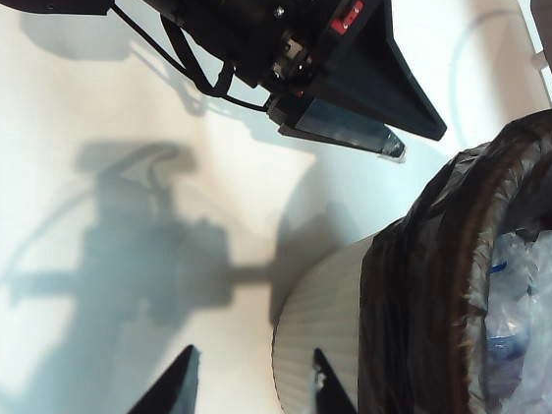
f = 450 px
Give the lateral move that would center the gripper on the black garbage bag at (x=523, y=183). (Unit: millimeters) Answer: 102 mm to the right, approximately.
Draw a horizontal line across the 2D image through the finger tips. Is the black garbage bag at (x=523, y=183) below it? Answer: No.
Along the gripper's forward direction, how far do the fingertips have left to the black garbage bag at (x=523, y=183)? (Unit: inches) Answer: Roughly 3.9 in ahead of the tips.
